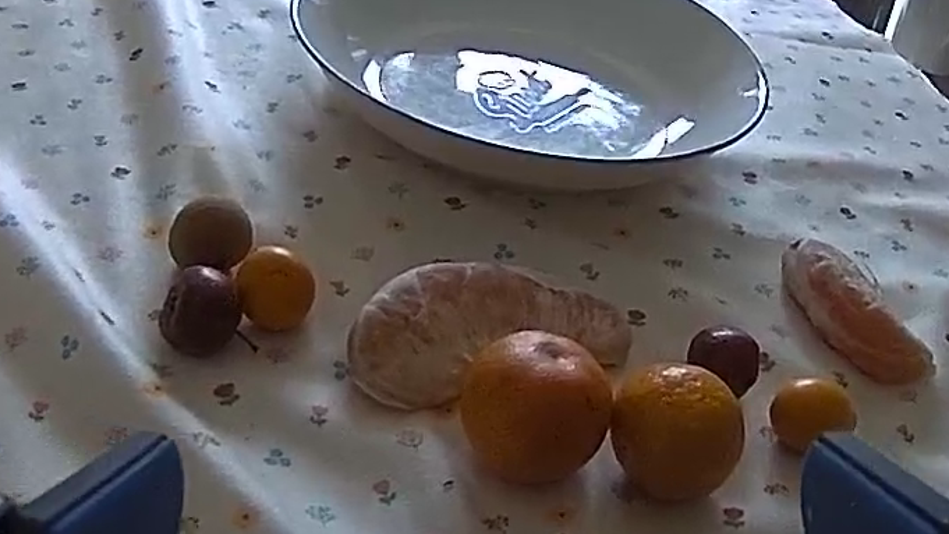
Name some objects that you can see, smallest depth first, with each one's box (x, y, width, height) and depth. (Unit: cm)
peeled citrus segment: [347, 262, 284, 148], 30.6 cm
small orange tomato: [769, 378, 88, 75], 30.8 cm
small orange tomato: [234, 245, 84, 87], 31.3 cm
peeled citrus segment: [782, 238, 153, 148], 35.2 cm

